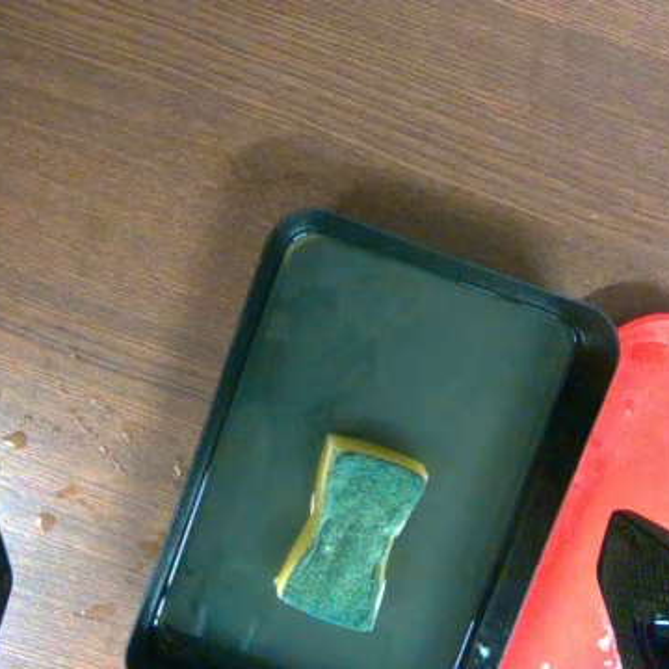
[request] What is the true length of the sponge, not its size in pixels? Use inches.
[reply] 3.9
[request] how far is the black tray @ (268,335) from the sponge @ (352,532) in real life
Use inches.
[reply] 4.6
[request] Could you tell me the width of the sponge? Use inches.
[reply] 1.9
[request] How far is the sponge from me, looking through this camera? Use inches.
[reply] 12.7
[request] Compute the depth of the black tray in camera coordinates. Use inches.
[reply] 13.5
